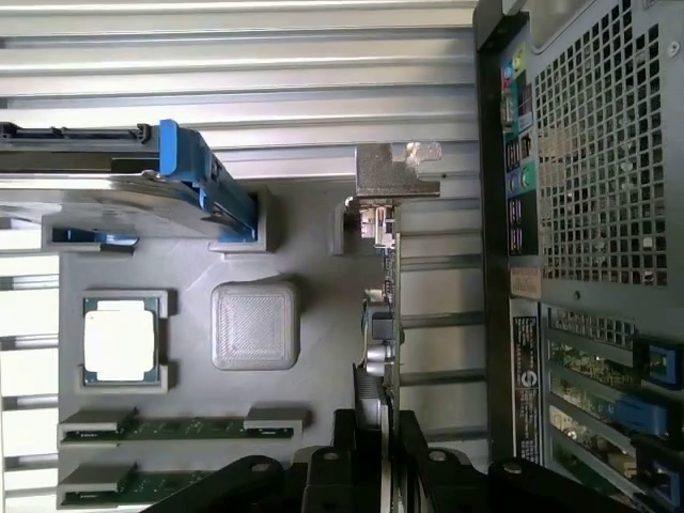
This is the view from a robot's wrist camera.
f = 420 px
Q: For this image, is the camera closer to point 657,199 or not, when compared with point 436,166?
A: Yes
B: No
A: A
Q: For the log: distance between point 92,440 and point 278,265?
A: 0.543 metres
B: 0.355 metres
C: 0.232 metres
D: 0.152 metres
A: D
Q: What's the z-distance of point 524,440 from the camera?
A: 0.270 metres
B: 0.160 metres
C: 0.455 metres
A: A
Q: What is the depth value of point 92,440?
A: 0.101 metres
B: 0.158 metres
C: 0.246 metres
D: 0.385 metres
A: C
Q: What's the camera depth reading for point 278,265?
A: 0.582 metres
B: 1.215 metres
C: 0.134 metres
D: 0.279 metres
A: D
